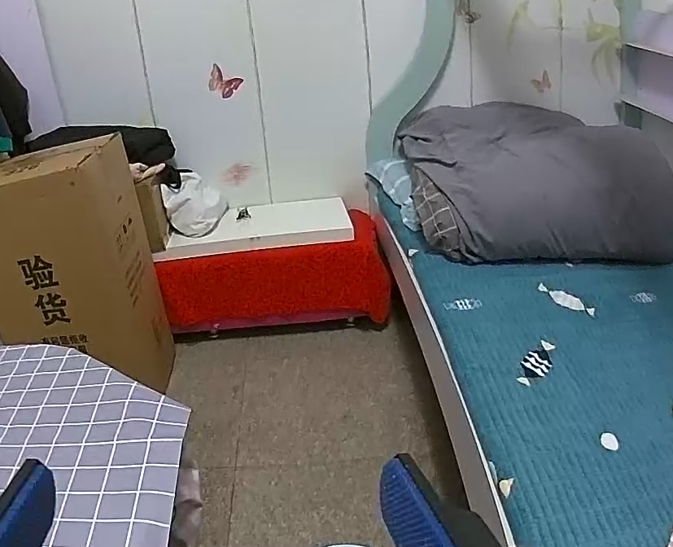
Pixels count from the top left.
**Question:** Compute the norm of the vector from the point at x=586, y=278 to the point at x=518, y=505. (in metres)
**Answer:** ~0.81 metres

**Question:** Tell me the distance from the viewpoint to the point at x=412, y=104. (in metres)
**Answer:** ~1.78 metres

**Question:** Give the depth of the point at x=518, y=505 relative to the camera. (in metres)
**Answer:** ~0.69 metres

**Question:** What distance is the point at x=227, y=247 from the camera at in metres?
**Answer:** ~1.65 metres

